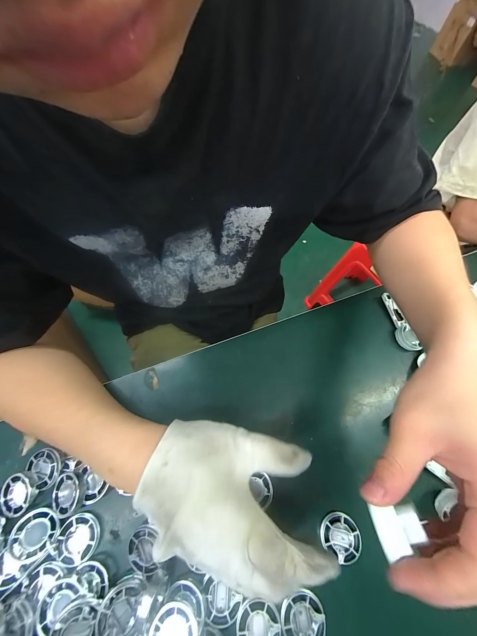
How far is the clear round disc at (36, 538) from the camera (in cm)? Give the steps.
Edge pixels: (49, 508), (15, 559)
Physical size ≈ 5.9 cm
Size in the image = sqrt((49 - 15)^2 + (559 - 508)^2) = 61 px
Focal length ≈ 240 px
Depth = focal length * physical size / size in the image = 240 * 5.9 / 61 = 23.2 cm
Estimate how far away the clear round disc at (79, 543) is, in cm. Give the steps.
Edge pixels: (76, 514), (76, 566)
Physical size ≈ 5.2 cm
Size in the image = 566 - 514 = 52 px
Depth = focal length * physical size / size in the image = 240 * 5.2 / 52 = 24.0 cm
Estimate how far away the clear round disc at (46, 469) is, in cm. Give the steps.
Edge pixels: (44, 448), (44, 490)
Physical size ≈ 4.6 cm
Size in the image = 490 - 448 = 42 px
Depth = focal length * physical size / size in the image = 240 * 4.6 / 42 = 26.3 cm
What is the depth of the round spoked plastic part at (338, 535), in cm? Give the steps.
Edge pixels: (341, 512), (341, 565)
Physical size ≈ 5.4 cm
Size in the image = 565 - 512 = 53 px
Depth = focal length * physical size / size in the image = 240 * 5.4 / 53 = 24.5 cm
